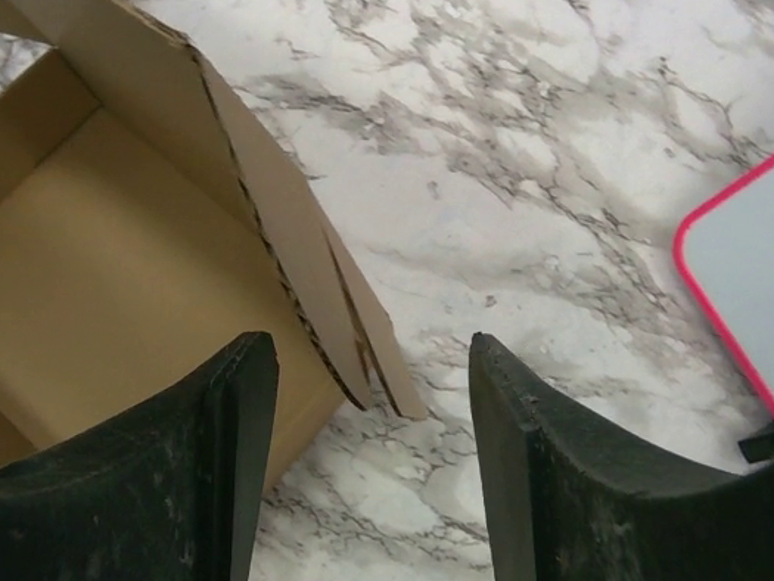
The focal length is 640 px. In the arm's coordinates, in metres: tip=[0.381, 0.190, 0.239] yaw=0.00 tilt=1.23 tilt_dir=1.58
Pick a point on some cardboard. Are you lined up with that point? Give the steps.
Cardboard: at (105, 235)
Going straight down, the gripper lands at: (397, 437)
Offset right in the image ≈ -0.182 m
Offset up in the image ≈ 0.124 m
Image right, in the arm's axes = (cos(yaw), sin(yaw)) = (cos(0.00), sin(0.00)) = (1.000, 0.000)
Image up, in the arm's axes = (-sin(yaw), cos(yaw)) = (0.000, 1.000)
Move = offset right * image right + offset up * image up = -0.182 * (1.000, 0.000) + 0.124 * (0.000, 1.000) = (-0.182, 0.124) m
Goal = tip + move = (0.381, 0.190) + (-0.182, 0.124) = (0.199, 0.314) m
Length of the move = sqrt((-0.182)^2 + 0.124^2) = 0.220 m
Lined up (within 0.02 m)? 0.220 >= 0.02, so no
